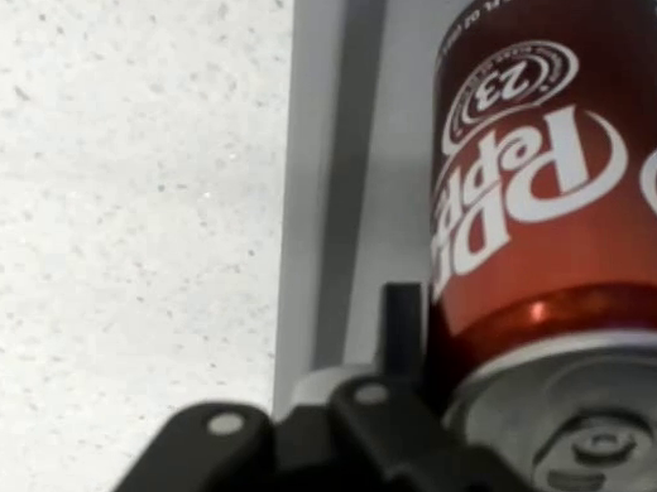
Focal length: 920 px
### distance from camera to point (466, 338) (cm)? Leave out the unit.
13.9

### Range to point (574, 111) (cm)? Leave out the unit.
15.8

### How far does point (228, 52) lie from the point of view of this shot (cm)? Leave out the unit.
23.6

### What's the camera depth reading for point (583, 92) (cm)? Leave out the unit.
16.2

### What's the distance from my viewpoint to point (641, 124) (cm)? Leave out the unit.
15.6

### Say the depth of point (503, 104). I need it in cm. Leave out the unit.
16.8

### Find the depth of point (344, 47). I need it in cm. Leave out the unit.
21.4

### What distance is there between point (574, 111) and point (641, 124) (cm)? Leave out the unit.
1.2

